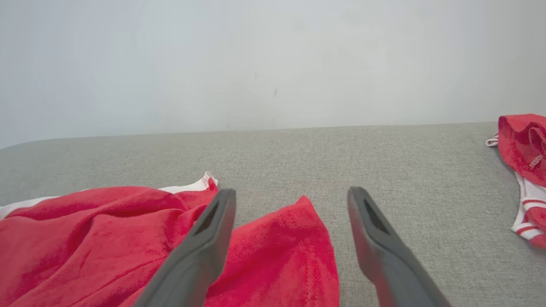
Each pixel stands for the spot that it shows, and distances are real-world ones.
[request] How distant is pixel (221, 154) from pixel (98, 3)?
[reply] 0.449 m
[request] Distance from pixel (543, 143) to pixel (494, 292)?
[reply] 0.153 m
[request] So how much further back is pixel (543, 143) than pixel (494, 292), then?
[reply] 0.070 m
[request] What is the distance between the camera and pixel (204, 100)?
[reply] 0.631 m
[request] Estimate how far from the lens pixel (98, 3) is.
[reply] 0.591 m
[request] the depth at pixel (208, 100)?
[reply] 0.628 m
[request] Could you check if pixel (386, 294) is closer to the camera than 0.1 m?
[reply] yes
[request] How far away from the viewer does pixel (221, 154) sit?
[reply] 0.365 m
